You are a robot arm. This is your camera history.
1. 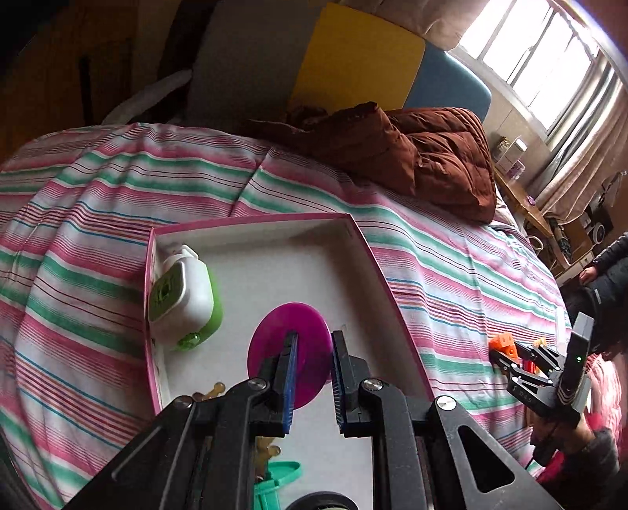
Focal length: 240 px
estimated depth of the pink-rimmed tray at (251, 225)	20 cm
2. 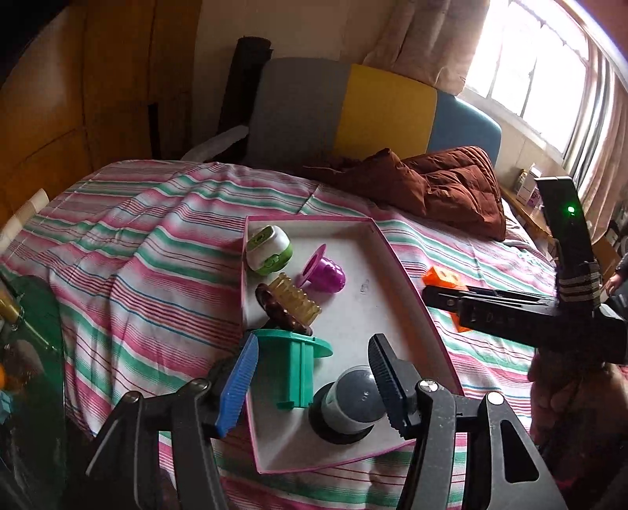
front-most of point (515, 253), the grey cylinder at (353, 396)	the grey cylinder at (353, 396)
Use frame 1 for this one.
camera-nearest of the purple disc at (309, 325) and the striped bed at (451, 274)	the purple disc
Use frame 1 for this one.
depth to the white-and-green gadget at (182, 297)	12 cm
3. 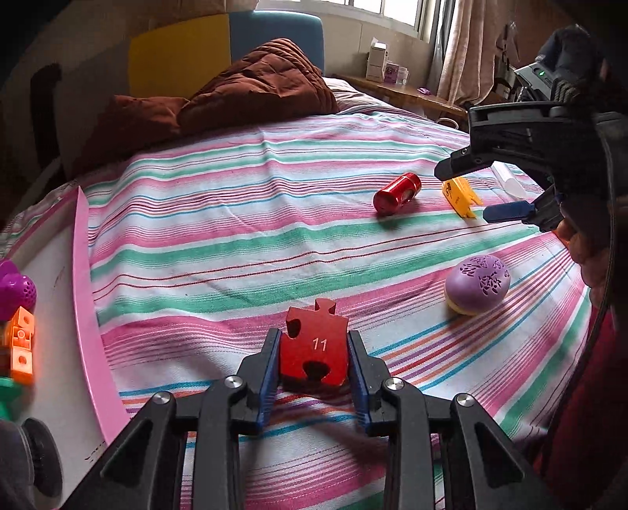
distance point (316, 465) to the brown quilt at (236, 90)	45 cm
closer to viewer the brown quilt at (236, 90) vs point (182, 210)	point (182, 210)
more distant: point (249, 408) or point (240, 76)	point (240, 76)
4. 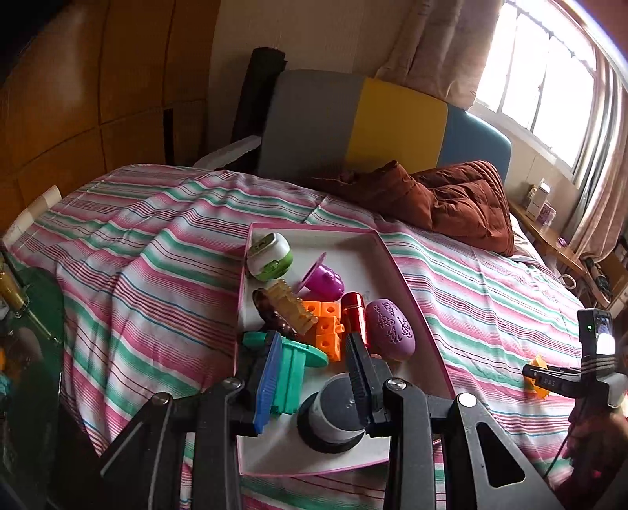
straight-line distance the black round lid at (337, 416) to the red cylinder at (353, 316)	12 cm
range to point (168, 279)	27 cm
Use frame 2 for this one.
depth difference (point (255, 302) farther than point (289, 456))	10 cm
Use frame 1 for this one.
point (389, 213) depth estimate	29 cm
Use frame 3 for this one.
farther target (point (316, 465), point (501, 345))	point (501, 345)
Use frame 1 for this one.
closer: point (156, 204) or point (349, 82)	point (156, 204)
